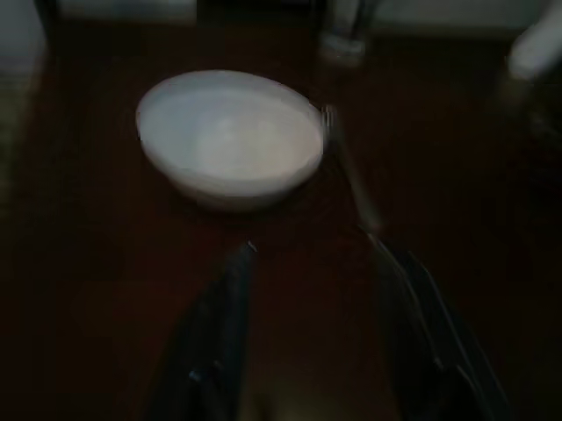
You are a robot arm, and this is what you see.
Question: In this picture, how far from the camera is pixel (x=6, y=320)? [millimeters] Number only.
Answer: 231

Question: Judge whether the fork at pixel (x=351, y=170) lies more than 470 millimetres away from the camera. Write 1 for yes and 0 for no.
Answer: 0

Question: Would you say pixel (x=260, y=109) or pixel (x=197, y=391) is farther from the camera?
Answer: pixel (x=260, y=109)

